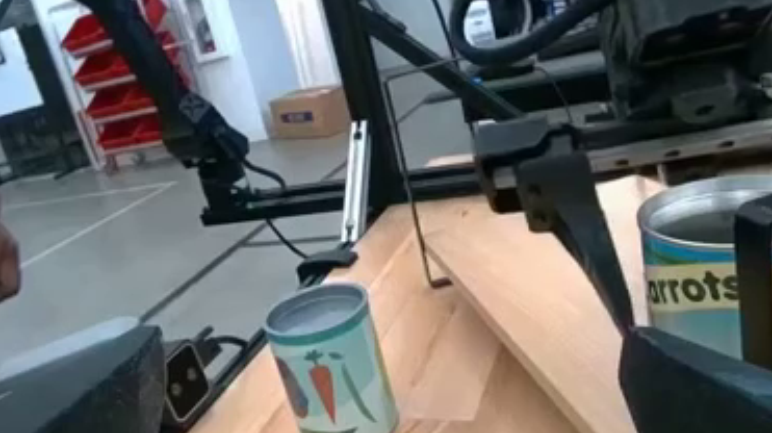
Q1. Give the depth of the can at x=319, y=323 relative to the camera. Tell me briefly.
A1. Maybe 389mm.

Q2. For the next grasp on the can at x=319, y=323, shift left or shift right? Tell me briefly.
A2. Left.

